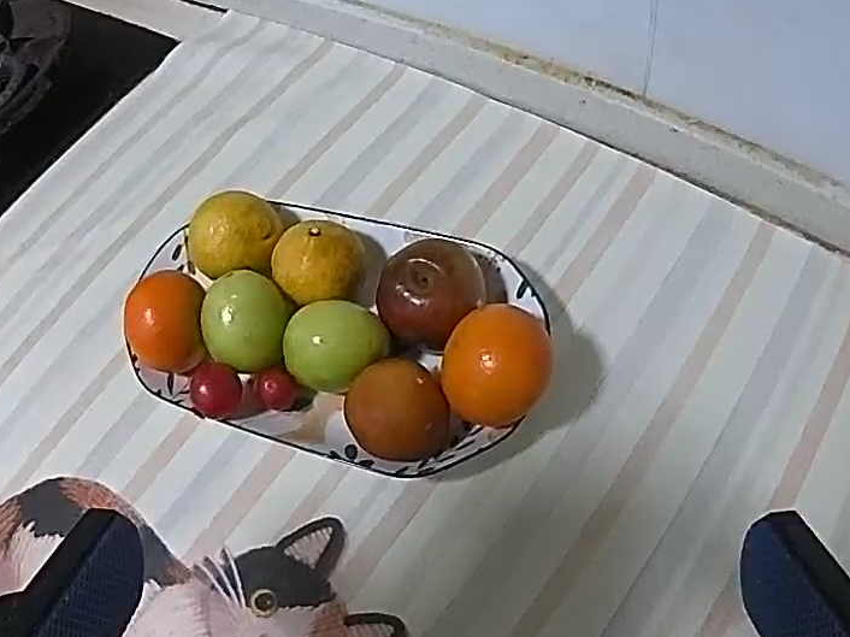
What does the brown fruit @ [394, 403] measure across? approx. 5.5cm
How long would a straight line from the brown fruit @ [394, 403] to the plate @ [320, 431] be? approx. 6.8cm
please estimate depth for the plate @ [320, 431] approx. 42.5cm
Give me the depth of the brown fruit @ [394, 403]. approx. 38.0cm
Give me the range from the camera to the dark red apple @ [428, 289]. approx. 41.0cm
